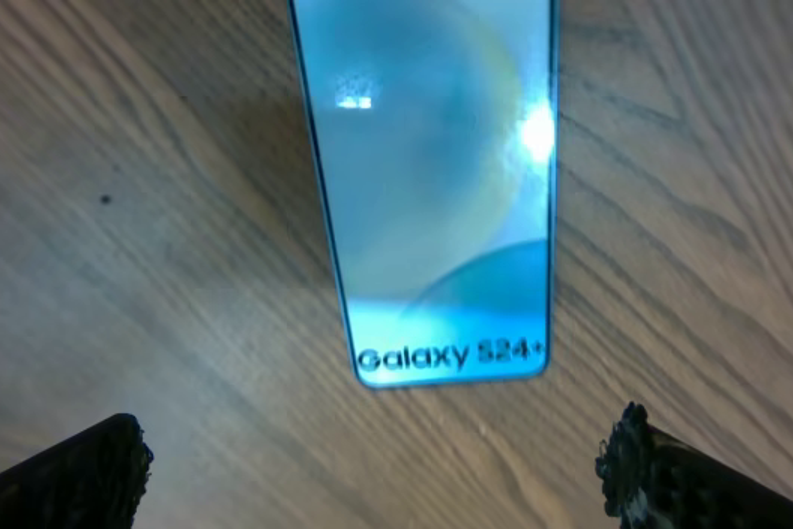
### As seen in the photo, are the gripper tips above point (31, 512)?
yes

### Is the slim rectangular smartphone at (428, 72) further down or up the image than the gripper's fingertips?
up

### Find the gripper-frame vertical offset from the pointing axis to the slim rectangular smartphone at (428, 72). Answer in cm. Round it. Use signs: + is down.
-6

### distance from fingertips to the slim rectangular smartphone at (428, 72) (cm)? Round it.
10

